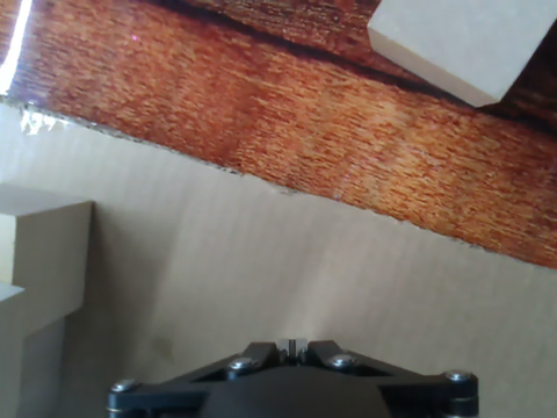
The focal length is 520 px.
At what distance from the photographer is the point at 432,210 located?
0.864 ft

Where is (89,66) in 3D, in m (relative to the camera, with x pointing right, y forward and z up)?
(-0.101, 0.288, 0.077)

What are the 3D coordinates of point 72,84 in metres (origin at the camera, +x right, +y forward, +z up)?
(-0.112, 0.291, 0.068)

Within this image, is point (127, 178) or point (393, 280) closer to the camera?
point (393, 280)

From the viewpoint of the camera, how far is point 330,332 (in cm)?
27.7

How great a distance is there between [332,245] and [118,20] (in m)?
0.164

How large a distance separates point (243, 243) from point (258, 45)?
4.04 inches

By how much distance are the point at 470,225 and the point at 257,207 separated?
11.0 cm

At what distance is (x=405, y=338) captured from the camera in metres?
0.270

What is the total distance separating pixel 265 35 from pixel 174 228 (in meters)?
0.112

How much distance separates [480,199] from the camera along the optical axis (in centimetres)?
25.8

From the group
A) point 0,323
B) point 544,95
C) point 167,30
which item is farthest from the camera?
point 167,30

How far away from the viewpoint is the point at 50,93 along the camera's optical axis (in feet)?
0.966

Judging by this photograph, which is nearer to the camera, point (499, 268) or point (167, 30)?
point (499, 268)

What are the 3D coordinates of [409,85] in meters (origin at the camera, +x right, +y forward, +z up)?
(0.065, 0.257, 0.061)

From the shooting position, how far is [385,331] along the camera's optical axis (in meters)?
0.271

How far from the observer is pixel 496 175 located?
255 mm

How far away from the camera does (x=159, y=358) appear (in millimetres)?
297

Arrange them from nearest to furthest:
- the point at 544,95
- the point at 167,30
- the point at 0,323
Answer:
1. the point at 0,323
2. the point at 544,95
3. the point at 167,30

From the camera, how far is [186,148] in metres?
0.284

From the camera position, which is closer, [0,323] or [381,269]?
[0,323]

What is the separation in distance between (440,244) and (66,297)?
0.646 feet

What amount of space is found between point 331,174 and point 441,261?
0.071 metres
